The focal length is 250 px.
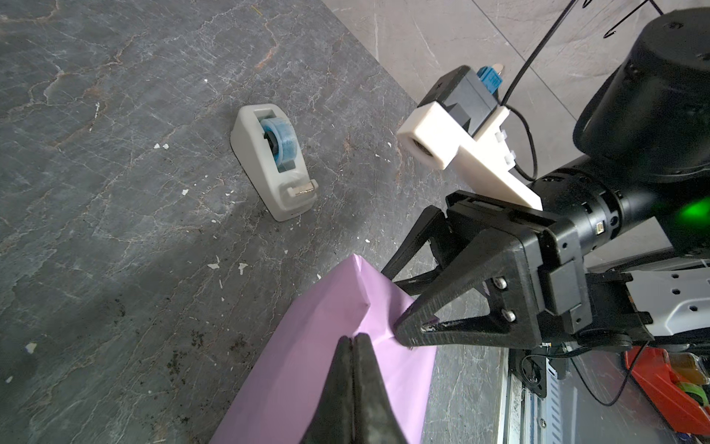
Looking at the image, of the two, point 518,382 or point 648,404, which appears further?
point 648,404

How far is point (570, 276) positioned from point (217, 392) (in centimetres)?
25.2

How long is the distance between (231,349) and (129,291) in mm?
90

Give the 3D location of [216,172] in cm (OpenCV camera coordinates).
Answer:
(-15.0, -3.9, 26.8)

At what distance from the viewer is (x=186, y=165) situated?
0.26m

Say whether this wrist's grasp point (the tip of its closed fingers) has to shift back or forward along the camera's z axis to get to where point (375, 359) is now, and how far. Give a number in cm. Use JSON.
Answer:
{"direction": "back", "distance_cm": 1.7}

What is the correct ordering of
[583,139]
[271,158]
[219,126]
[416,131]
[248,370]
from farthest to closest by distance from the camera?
[219,126], [271,158], [248,370], [583,139], [416,131]

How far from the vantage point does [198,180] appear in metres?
0.26

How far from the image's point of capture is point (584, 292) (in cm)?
13.1

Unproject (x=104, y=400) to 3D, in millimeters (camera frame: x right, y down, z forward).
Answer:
(-168, 119, 166)

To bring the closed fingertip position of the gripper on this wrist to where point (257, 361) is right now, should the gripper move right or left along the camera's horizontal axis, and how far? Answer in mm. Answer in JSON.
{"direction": "left", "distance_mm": 83}

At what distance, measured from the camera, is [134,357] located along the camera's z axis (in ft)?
0.59

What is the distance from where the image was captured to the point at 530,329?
13.6 cm

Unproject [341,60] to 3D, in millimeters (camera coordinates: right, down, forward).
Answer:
(-24, -275, 485)

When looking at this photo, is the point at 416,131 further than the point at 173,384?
No

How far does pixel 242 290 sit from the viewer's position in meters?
0.23

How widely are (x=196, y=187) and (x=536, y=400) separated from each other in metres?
0.52

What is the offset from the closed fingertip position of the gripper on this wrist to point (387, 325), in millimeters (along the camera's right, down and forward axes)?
(20, 11, 49)

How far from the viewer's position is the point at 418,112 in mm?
137

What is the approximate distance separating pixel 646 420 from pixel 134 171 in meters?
0.92

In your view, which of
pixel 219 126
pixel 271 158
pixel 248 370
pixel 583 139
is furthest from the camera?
pixel 219 126

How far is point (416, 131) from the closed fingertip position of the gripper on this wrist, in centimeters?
10.3

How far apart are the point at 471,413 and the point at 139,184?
43.2cm

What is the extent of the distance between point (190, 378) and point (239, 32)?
0.42 m

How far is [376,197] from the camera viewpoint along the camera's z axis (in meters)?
0.37

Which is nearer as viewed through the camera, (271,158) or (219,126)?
(271,158)

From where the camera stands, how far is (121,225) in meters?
0.21
